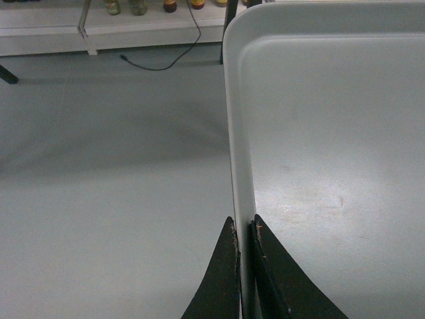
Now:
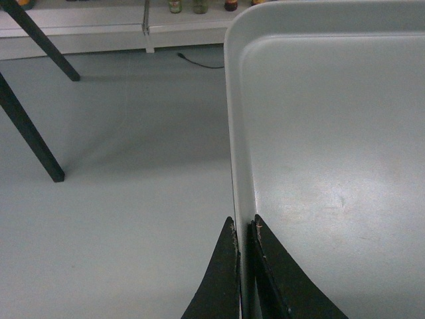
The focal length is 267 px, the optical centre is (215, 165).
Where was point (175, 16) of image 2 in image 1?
[114, 18]
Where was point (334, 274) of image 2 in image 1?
moved
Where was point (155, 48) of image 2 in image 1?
[97, 50]
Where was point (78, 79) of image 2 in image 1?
[16, 82]
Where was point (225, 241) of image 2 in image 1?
on the gripper
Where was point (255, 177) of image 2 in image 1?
moved
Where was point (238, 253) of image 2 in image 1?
on the gripper
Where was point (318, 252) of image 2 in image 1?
moved
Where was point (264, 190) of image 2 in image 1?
moved
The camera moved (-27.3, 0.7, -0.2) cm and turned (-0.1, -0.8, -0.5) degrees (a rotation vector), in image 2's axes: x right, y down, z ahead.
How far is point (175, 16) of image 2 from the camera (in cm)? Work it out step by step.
Match in image 1: (114, 18)
Lens distortion: small
Corrected for the turn = (114, 18) rotated by (0.1, 0.8, 0.5) degrees = (119, 17)
Disparity in x = 119 - 175 = -56 px
Pixels from centre = 119 - 215 = -96 px
Depth = (focal length * move right - pixels from centre * move ahead) / disparity = (267 * (-27.3) - (-96) * (-0.2)) / (-56) = (-7289.1 - 19.2) / (-56) = -7308.3 / (-56) = 130.5 cm
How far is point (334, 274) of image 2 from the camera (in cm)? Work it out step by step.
Match in image 1: it moved, so can't triangulate
Estimated depth ~ 9.6 cm
